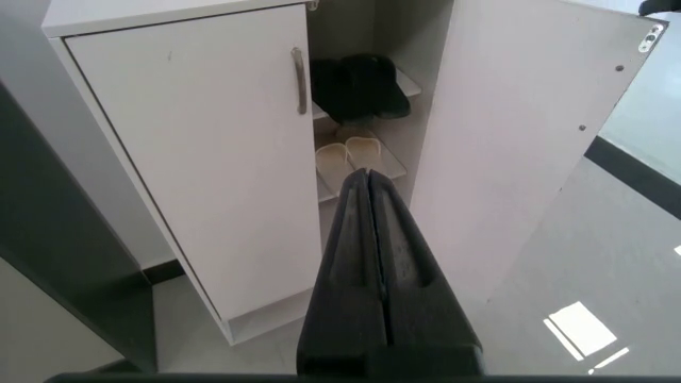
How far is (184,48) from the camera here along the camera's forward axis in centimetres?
41.6

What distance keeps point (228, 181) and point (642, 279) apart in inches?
48.25

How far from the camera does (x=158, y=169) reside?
49.8cm

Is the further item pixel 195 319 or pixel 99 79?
pixel 195 319

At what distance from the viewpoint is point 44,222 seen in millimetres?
566

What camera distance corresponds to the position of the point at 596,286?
1012 mm

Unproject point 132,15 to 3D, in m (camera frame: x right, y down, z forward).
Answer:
(-0.222, -0.194, 0.368)

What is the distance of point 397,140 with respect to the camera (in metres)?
0.788

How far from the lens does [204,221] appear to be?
1.925 feet

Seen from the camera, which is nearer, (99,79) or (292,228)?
(99,79)

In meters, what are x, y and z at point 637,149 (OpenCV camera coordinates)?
(1.182, -0.184, 1.356)

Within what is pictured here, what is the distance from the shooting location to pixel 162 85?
0.431 meters

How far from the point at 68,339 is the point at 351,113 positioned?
0.646m

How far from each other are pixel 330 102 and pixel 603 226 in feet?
3.590

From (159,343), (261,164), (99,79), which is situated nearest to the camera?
(99,79)

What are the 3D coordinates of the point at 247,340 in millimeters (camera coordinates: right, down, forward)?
(-243, 383, 911)

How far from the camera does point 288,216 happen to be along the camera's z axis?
66.3 cm

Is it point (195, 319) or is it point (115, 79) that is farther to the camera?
point (195, 319)

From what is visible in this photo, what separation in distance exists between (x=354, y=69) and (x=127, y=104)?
38.1cm

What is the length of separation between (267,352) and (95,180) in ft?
1.894

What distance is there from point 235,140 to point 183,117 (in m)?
0.081

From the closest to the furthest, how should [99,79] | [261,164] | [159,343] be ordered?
[99,79] < [261,164] < [159,343]

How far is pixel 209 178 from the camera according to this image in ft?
1.777
